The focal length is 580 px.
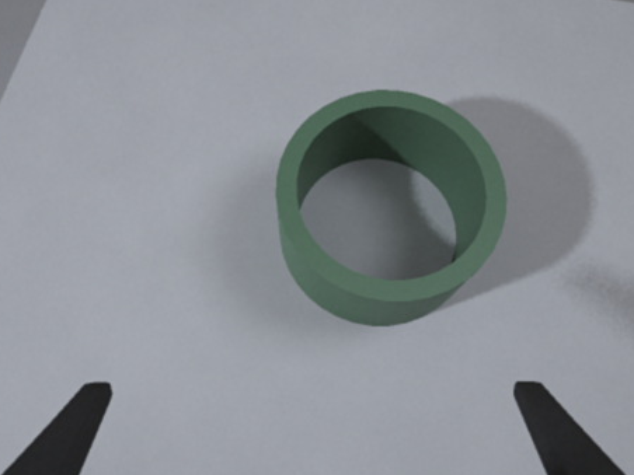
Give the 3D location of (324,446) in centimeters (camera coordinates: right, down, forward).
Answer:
(0.3, 8.7, 24.3)

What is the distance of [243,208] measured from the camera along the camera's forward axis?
27.8 centimetres

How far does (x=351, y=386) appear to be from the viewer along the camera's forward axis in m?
0.252

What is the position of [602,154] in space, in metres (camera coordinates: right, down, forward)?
(0.144, -0.042, 0.294)

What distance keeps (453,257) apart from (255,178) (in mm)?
102

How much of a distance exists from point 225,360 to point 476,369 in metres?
0.110

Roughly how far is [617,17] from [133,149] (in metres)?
0.273

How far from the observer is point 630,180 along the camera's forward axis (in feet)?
0.949

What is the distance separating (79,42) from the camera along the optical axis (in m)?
0.308

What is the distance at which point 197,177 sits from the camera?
0.929ft

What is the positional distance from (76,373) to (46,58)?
0.167 metres

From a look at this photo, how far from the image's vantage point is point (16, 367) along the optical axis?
0.250 meters

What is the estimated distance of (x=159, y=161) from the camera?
11.23 inches

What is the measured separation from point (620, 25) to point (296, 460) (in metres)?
0.286

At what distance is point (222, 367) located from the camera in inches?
9.95

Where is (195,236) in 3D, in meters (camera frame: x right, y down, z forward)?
(-0.057, -0.001, 0.273)

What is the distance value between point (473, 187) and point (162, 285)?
14.5cm

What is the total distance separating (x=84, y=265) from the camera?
266mm
